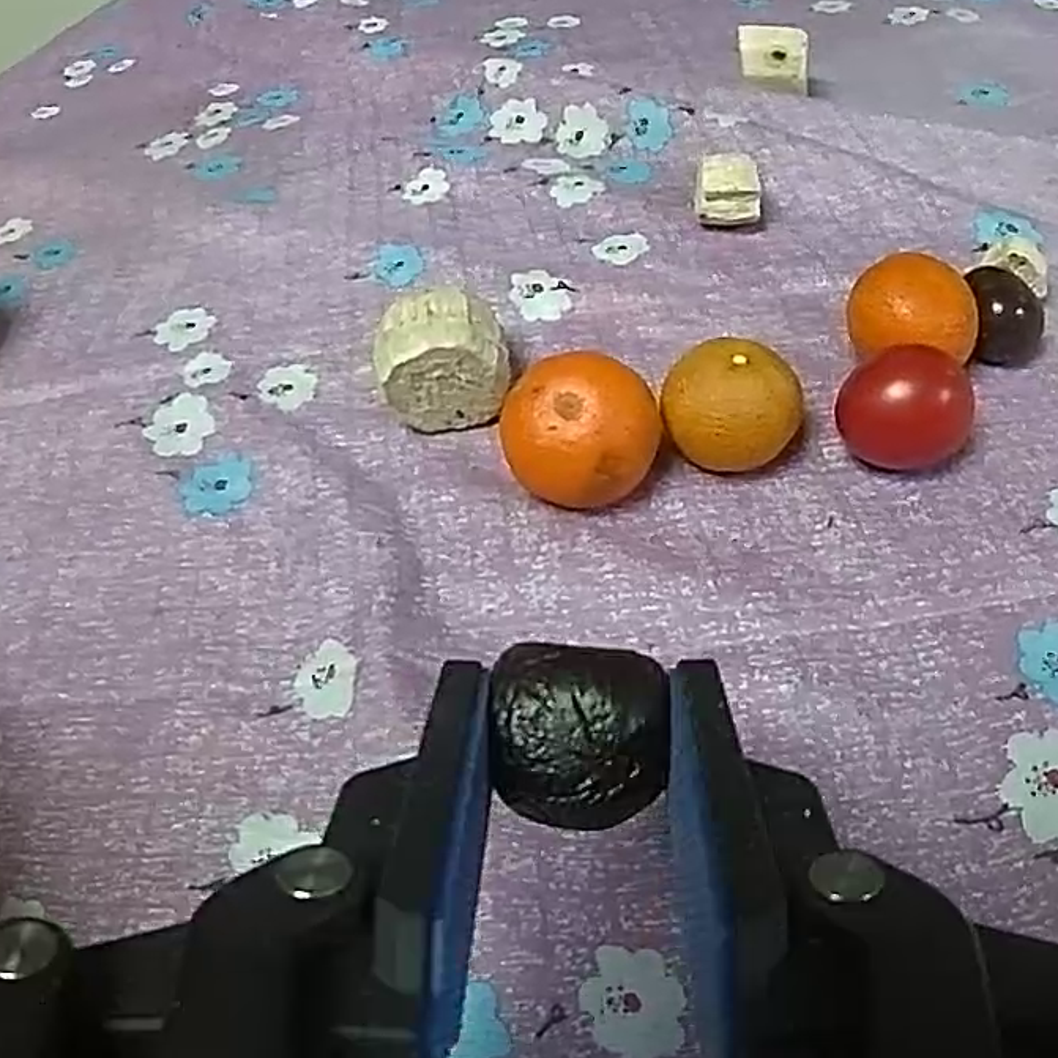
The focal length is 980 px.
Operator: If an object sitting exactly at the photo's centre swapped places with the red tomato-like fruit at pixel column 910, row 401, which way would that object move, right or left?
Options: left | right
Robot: right
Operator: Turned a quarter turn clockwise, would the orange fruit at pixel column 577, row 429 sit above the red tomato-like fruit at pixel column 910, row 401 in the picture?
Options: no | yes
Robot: yes
